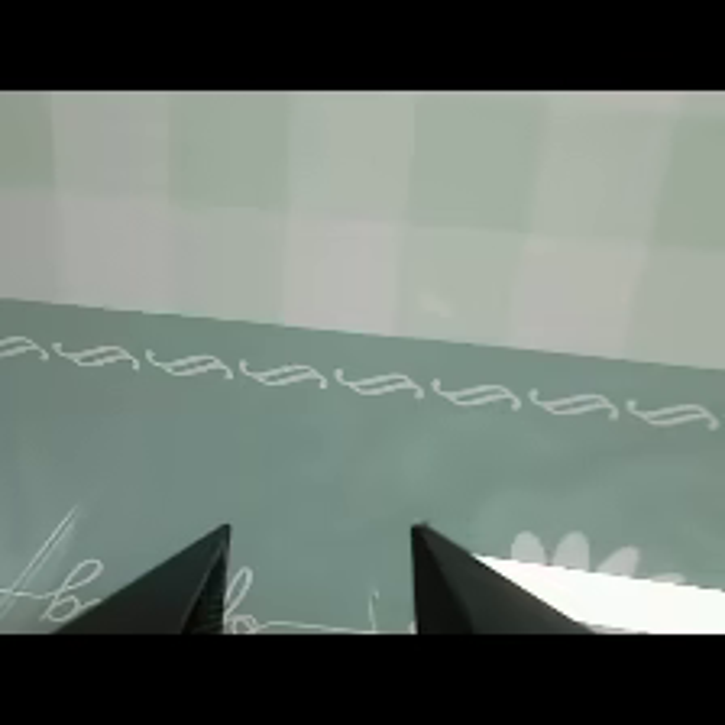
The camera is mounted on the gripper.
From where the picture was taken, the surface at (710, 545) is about 30.0cm away.
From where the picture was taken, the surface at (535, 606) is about 14.1cm away.
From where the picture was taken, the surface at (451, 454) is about 29.2cm away.
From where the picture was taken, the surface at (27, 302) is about 28.0cm away.
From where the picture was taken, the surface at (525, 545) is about 30.4cm away.
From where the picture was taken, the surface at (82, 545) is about 32.1cm away.
